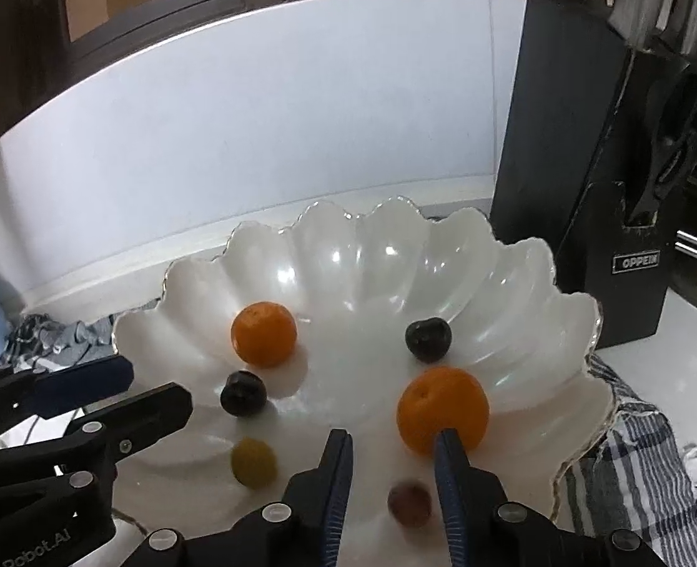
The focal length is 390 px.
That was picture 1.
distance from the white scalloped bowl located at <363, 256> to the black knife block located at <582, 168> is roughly 17.3 centimetres
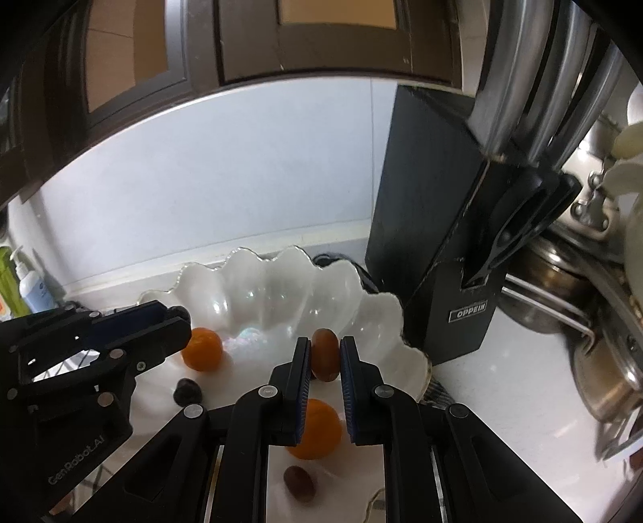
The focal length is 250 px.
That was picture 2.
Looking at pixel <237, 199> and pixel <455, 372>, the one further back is pixel <237, 199>.
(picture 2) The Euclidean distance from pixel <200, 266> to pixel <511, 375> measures 36.0 centimetres.
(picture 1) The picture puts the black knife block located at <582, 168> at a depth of 17.2 centimetres.
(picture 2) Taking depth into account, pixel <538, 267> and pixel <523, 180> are 18.2 centimetres apart.
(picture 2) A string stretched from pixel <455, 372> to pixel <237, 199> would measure 30.7 centimetres.
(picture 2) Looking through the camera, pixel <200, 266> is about 25.3 centimetres away.
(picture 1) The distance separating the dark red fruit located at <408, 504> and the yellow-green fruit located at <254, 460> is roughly 8.1 centimetres.
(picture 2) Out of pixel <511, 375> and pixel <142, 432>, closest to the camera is pixel <142, 432>.
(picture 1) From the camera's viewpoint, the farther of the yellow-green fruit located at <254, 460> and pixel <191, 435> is pixel <191, 435>.
